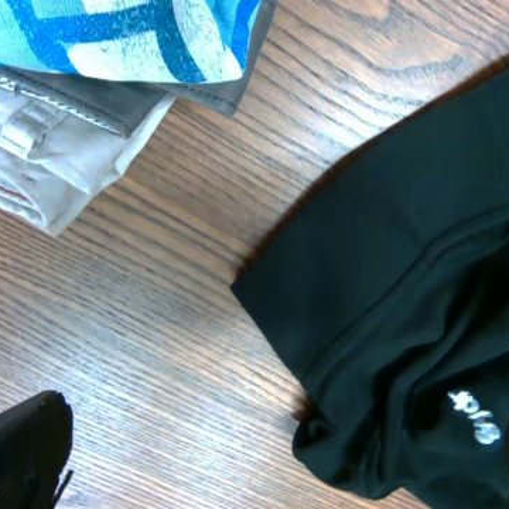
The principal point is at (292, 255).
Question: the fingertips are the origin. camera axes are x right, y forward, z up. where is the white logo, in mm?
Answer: (80, 111, -34)

